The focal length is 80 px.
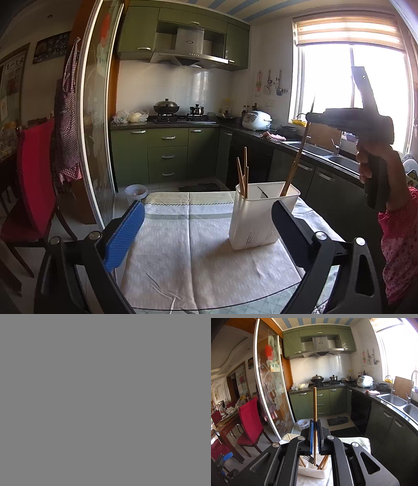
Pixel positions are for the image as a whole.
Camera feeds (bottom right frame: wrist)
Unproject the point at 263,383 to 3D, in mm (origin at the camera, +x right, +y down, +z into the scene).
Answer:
(-624, -256, 838)

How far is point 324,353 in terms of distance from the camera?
1617 millimetres

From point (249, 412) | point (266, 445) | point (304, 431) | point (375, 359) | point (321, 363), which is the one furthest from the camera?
point (321, 363)

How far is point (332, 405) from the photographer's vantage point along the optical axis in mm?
1810

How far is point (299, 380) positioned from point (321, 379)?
670 millimetres

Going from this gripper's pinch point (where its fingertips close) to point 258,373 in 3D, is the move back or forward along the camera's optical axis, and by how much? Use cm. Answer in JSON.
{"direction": "forward", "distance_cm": 56.7}

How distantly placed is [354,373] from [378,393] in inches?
49.30

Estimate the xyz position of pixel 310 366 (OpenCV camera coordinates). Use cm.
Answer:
(-9.5, -99.0, 197.7)

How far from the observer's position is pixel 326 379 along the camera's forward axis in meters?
2.08

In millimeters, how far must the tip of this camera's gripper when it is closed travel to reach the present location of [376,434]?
1046

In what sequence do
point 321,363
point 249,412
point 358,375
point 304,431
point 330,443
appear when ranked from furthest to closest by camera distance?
point 321,363 > point 358,375 > point 249,412 > point 304,431 > point 330,443

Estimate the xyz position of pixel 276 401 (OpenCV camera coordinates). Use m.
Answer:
(-0.582, -0.030, 1.154)

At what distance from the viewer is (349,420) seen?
1662 millimetres

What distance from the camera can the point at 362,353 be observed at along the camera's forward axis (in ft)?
4.33

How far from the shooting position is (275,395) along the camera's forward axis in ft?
3.69

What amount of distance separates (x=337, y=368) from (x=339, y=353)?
1.553 feet

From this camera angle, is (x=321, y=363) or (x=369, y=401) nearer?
(x=369, y=401)

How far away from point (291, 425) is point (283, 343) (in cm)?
192.2

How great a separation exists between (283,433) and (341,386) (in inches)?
58.22

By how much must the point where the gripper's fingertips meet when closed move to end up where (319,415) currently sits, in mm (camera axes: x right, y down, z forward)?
(125, 263, 1777)

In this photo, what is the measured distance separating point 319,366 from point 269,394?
153.6cm

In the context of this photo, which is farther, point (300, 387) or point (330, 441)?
point (300, 387)

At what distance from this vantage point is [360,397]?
1089 millimetres

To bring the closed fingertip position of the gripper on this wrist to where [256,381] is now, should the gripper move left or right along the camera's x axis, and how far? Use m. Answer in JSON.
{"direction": "left", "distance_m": 0.637}

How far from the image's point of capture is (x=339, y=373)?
2040 mm

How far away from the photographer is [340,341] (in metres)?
1.39

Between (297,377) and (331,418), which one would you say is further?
(297,377)
